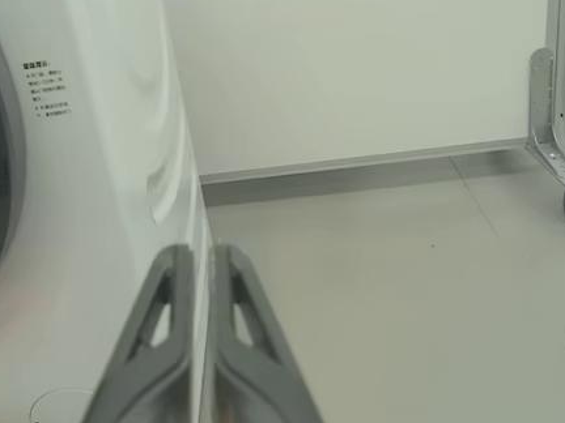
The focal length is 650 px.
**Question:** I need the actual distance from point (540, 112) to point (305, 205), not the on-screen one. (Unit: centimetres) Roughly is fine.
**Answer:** 42 cm.

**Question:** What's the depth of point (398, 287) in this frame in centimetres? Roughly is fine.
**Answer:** 94 cm.

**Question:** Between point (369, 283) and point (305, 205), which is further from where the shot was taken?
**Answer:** Point (305, 205).

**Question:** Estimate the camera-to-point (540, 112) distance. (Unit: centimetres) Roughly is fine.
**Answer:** 117 cm.

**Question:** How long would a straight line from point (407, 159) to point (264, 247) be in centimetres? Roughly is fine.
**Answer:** 32 cm.

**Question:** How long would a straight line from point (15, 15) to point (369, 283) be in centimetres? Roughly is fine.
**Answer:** 65 cm.

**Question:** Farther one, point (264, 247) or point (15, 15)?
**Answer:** Point (264, 247).

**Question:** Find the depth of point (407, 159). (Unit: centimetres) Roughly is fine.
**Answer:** 120 cm.

